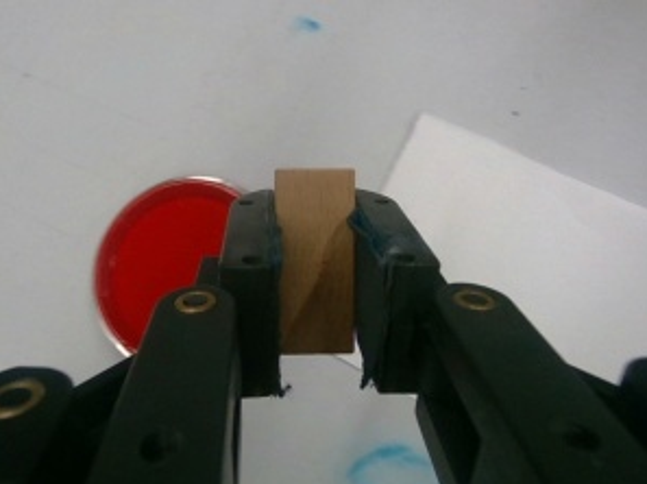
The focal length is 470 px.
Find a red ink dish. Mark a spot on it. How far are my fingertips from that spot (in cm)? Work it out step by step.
Where the fingertips would meet: at (306, 241), depth ~ 10.8 cm
Red ink dish: at (162, 260), depth ~ 18.9 cm
Ahead = object depth - fingertip depth = 18.9 - 10.8 = 8.1 cm
Right of the fingertips ~ -5.4 cm
Down from the fingertips ~ 0.4 cm
Straight-line distance = sqrt(ahead**2 + right**2 + down**2) = sqrt(8.1**2 + (-5.4)**2 + 0.4**2) = 9.7 cm
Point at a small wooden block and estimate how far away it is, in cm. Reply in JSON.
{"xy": [319, 260], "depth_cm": 9.2}
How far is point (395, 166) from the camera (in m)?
0.198
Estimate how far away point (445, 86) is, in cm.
20.3
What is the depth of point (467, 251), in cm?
18.8
